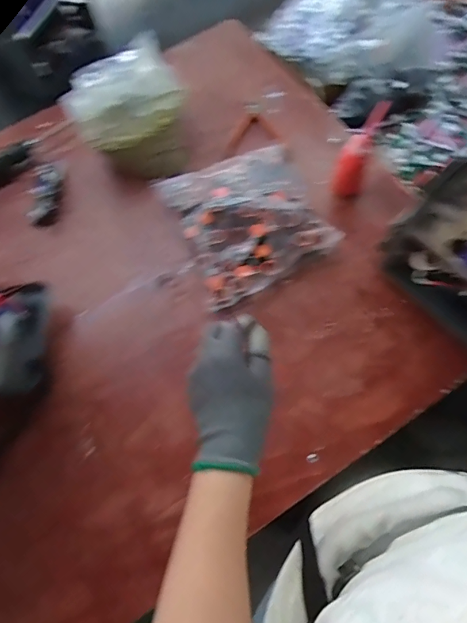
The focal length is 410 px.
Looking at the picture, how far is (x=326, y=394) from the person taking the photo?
0.54 m

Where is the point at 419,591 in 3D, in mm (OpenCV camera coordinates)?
(94, 142, 210)

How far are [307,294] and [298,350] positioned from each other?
0.275 ft

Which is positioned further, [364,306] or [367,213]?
[367,213]

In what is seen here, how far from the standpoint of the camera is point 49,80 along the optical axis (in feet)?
2.65

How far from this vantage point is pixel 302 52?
0.81 m

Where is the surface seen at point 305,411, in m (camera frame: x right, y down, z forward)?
(0.093, 0.129, 0.530)

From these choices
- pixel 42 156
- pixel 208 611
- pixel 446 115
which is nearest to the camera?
pixel 208 611

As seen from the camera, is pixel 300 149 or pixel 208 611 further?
pixel 300 149

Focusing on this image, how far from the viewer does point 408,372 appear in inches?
21.37

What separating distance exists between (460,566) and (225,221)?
1.590 ft

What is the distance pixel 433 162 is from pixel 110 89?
1.862ft

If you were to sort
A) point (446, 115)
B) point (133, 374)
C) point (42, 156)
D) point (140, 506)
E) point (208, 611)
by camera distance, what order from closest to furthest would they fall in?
point (208, 611) < point (140, 506) < point (133, 374) < point (42, 156) < point (446, 115)

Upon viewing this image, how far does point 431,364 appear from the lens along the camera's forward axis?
21.22 inches

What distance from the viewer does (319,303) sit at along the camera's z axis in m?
0.58

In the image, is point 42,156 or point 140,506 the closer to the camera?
point 140,506

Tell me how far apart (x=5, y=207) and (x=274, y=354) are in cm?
52.2

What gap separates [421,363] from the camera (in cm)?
54.1

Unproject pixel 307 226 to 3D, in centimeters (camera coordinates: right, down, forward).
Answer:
(10.6, -12.0, 58.3)

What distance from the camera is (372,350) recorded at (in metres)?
0.56

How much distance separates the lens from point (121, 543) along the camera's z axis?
0.48 meters

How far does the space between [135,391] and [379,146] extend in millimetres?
628

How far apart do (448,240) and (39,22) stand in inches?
30.69
